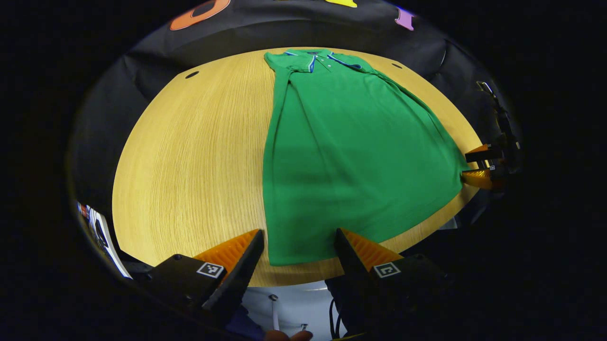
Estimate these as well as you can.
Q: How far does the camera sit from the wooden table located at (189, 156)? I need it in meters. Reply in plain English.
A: The wooden table located at (189, 156) has a depth from the camera of 0.166 m.
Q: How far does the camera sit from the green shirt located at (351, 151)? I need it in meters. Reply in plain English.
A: The green shirt located at (351, 151) has a depth from the camera of 0.170 m.
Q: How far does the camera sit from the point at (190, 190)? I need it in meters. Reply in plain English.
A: The point at (190, 190) has a depth from the camera of 0.148 m.
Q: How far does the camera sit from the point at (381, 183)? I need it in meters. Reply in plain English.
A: The point at (381, 183) has a depth from the camera of 0.156 m.
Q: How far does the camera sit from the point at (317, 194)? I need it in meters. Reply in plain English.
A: The point at (317, 194) has a depth from the camera of 0.151 m.
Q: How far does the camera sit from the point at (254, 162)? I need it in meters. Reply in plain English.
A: The point at (254, 162) has a depth from the camera of 0.167 m.
